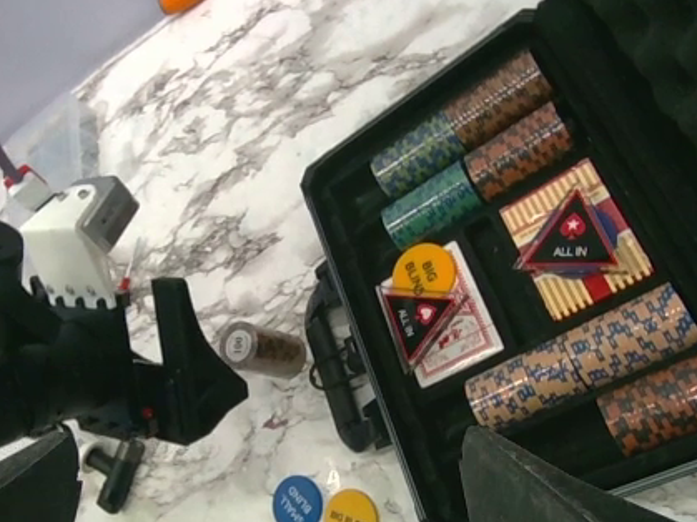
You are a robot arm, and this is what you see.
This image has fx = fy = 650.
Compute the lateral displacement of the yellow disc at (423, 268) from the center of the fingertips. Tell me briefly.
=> Just about 10.2 centimeters right.
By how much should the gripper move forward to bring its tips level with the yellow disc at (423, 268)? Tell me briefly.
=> Estimated 27.9 centimeters.
